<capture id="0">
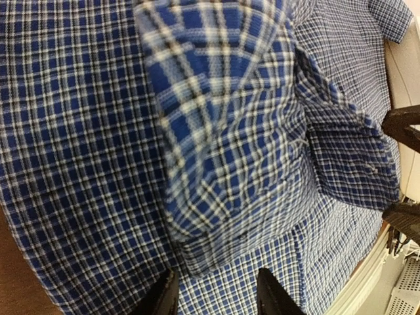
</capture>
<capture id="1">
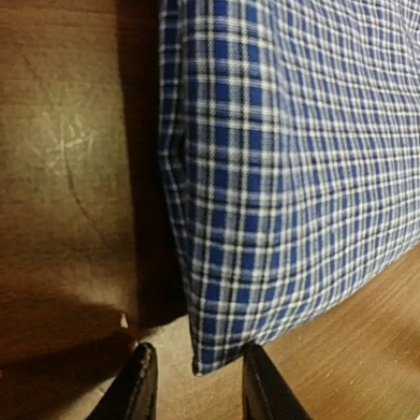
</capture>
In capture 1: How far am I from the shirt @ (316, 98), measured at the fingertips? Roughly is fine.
8 centimeters
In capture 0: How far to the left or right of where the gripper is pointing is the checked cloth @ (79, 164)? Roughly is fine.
6 centimeters to the left
